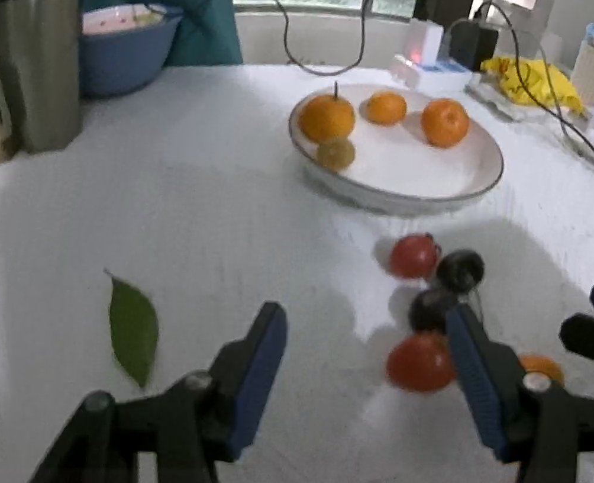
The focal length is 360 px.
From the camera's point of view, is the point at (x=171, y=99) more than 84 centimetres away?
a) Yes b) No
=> b) No
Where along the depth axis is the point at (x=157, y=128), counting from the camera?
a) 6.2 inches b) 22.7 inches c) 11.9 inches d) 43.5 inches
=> c) 11.9 inches
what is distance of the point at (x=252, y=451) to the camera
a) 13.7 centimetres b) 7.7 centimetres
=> a) 13.7 centimetres
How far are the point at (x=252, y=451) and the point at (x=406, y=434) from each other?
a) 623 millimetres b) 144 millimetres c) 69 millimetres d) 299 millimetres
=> c) 69 millimetres
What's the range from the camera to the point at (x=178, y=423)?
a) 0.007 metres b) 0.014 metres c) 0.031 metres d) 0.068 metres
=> d) 0.068 metres
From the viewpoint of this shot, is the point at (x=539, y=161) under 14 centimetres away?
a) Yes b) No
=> b) No
